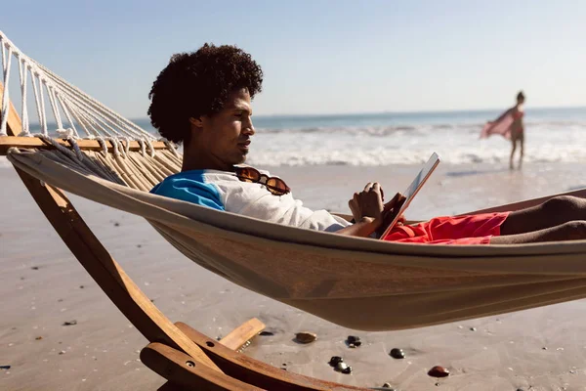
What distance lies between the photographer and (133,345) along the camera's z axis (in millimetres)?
2418

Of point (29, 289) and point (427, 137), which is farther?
point (427, 137)

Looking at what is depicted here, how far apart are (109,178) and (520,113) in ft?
28.8

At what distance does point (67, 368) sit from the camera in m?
2.21

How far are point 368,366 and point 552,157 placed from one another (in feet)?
31.6

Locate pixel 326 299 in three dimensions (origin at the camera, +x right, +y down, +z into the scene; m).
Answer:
(0.09, 0.27, 1.56)

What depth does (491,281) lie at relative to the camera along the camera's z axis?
4.46ft

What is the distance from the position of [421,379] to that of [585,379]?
1.81ft

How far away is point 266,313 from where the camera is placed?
2.77 metres

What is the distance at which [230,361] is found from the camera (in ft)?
5.98

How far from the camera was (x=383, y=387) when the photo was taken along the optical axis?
2051 mm

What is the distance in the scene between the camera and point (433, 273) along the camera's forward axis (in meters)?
1.36

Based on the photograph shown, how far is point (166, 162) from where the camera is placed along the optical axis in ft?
7.25

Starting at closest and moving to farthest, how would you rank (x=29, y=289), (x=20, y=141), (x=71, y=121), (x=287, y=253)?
(x=287, y=253) < (x=20, y=141) < (x=71, y=121) < (x=29, y=289)

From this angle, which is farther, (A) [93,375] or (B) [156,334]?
(A) [93,375]

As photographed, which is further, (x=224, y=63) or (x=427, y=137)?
(x=427, y=137)

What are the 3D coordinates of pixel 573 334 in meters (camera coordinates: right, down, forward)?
(1.14, 0.56, 2.46)

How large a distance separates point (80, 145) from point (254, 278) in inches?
29.3

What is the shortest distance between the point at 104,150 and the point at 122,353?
2.76ft

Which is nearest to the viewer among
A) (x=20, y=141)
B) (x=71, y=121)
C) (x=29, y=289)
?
(x=20, y=141)

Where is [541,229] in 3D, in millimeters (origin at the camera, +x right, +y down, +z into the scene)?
(669, 91, 1634)

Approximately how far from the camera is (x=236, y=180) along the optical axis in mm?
1772

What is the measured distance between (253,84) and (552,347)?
1.53m
